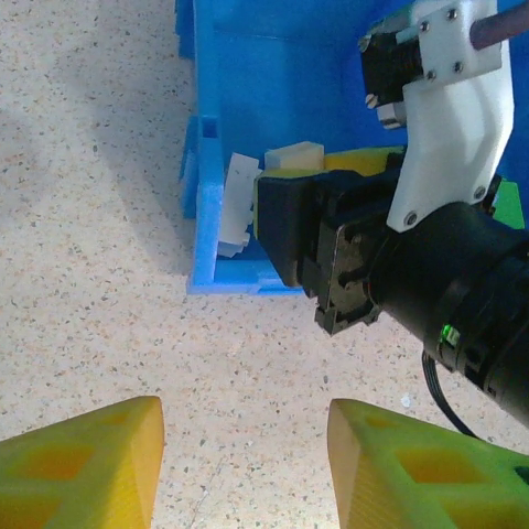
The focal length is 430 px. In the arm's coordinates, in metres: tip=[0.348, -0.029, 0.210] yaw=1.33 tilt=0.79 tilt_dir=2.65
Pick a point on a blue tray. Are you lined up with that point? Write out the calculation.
Blue tray: pixel (201, 281)
Where the gripper would land if lowered straight down: (173, 401)
Offset right in the image ≈ 0.008 m
Offset up in the image ≈ 0.066 m
Image right, in the arm's axes = (cos(yaw), sin(yaw)) = (cos(1.33), sin(1.33)) = (0.238, 0.971)
Image up, in the arm's axes = (-sin(yaw), cos(yaw)) = (-0.971, 0.238)
Move = offset right * image right + offset up * image up = 0.008 * (0.238, 0.971) + 0.066 * (-0.971, 0.238) = (-0.062, 0.023) m
New position = tip + move = (0.348, -0.029) + (-0.062, 0.023) = (0.286, -0.006) m
Distance to move = sqrt((-0.062)^2 + 0.023^2) = 0.066 m
Lined up (within 0.02 m)? 0.066 >= 0.02, so no
